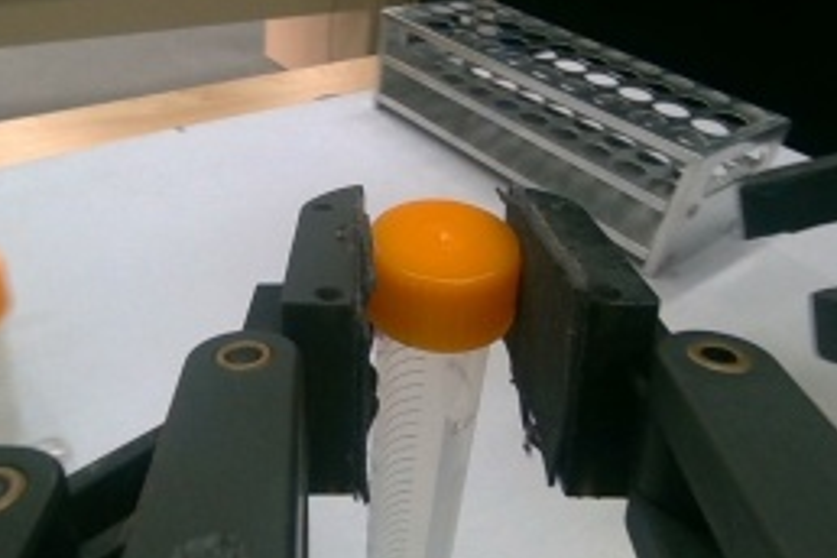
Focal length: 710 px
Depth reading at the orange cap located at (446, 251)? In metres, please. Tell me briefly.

Estimated at 0.094 meters.

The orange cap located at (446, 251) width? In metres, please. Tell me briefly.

Around 0.019 meters, I'd say.

